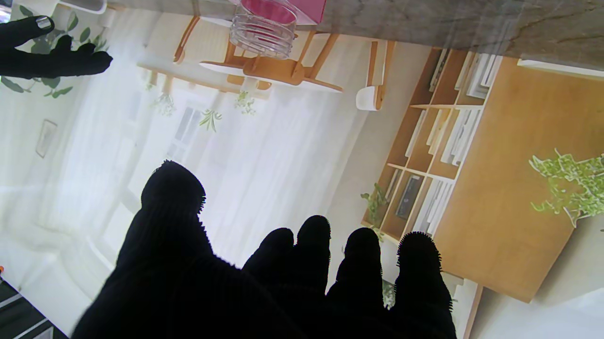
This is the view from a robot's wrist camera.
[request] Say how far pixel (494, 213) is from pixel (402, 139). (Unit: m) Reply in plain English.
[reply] The real-world distance between pixel (494, 213) and pixel (402, 139) is approximately 0.177 m.
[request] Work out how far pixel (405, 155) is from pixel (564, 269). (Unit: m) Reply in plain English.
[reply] The vector from pixel (405, 155) to pixel (564, 269) has a length of 0.264 m.
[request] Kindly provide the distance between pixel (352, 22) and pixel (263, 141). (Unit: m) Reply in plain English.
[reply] The distance separating pixel (352, 22) and pixel (263, 141) is roughly 0.284 m.
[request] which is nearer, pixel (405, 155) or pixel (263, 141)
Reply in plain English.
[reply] Of pixel (405, 155) and pixel (263, 141), the one in front from the camera's view is pixel (405, 155).
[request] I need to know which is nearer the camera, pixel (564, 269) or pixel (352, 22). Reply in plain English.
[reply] In this photo, of pixel (564, 269) and pixel (352, 22), the one closer to the camera is pixel (564, 269).
